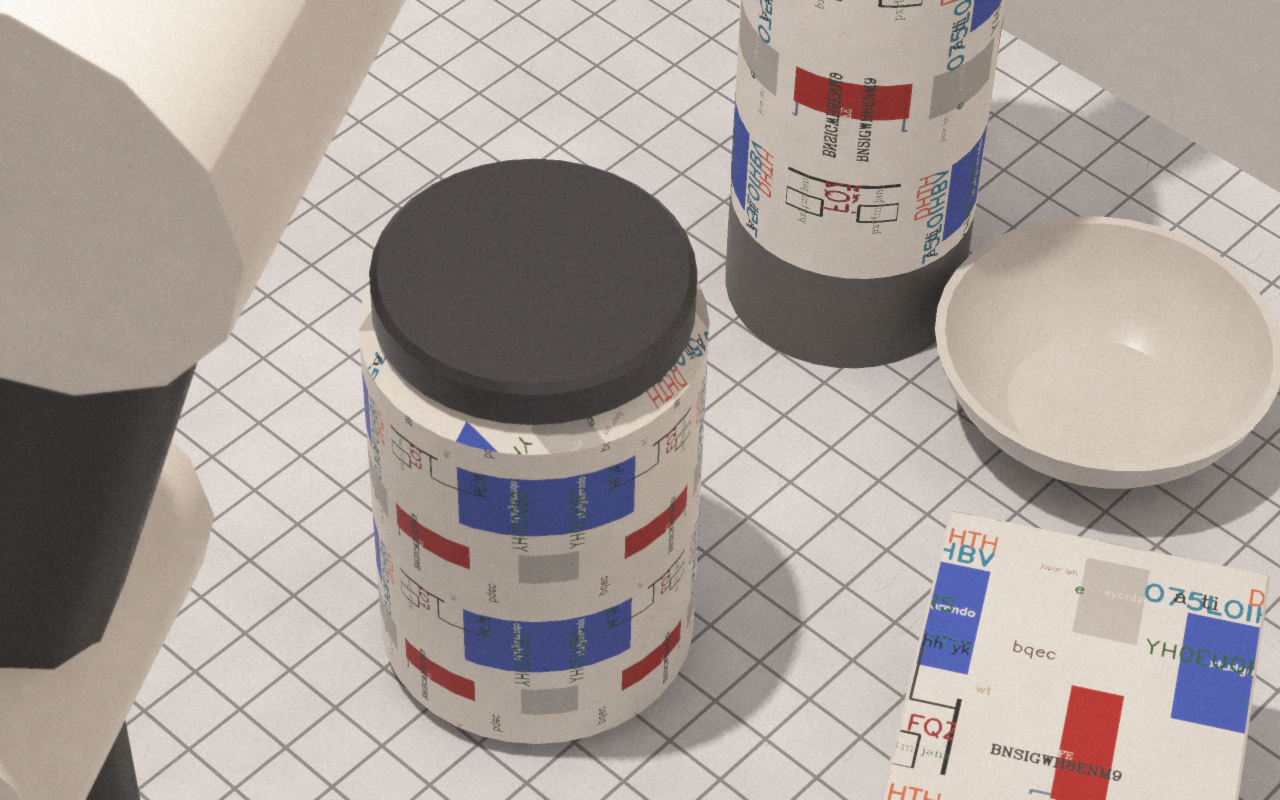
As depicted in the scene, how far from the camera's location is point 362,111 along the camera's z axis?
996 mm

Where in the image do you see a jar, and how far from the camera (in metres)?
(535, 446), 0.728 metres

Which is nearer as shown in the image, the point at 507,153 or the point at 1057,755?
the point at 1057,755

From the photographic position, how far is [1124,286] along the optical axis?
92.7 centimetres

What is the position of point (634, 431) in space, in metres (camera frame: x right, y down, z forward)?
(-0.001, 0.008, 0.734)

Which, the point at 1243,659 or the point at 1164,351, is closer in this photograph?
the point at 1243,659

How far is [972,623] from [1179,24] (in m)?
1.652

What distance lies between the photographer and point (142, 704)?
83.3cm

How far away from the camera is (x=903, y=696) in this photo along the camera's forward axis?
84.0 centimetres

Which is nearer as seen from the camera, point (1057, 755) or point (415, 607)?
point (1057, 755)

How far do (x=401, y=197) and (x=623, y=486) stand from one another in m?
0.250

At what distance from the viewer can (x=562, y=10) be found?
103.2cm

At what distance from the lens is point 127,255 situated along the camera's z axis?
17.50 inches

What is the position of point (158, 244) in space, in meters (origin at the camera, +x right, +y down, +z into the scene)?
(-0.071, -0.023, 0.441)

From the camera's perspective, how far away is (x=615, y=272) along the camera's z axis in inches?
29.21

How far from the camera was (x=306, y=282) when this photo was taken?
37.12 inches

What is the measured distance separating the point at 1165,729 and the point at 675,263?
0.562 feet

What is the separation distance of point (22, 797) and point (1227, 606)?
0.343 metres
